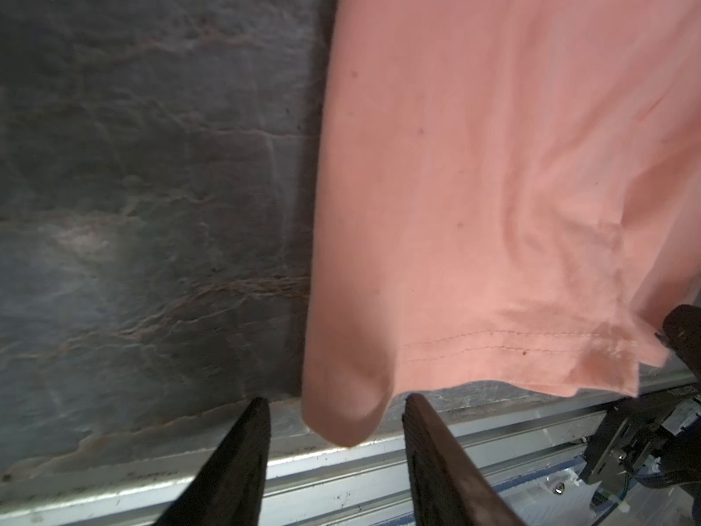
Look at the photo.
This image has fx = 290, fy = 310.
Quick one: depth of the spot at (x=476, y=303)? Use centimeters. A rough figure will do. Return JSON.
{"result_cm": 11}
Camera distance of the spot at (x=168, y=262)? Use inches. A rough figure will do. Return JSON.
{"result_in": 3}
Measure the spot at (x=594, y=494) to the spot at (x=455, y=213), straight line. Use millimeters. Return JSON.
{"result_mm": 326}
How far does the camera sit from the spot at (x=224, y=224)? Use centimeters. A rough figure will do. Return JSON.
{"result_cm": 7}
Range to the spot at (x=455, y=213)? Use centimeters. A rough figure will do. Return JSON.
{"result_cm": 9}
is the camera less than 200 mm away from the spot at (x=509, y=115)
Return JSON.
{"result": true}
